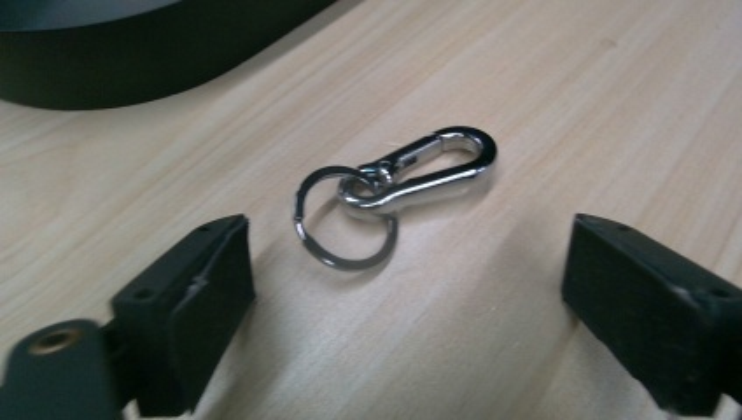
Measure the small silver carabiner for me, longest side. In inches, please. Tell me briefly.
2.0 inches or so.

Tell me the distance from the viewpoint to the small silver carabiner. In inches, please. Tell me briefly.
About 4.3 inches from the camera.

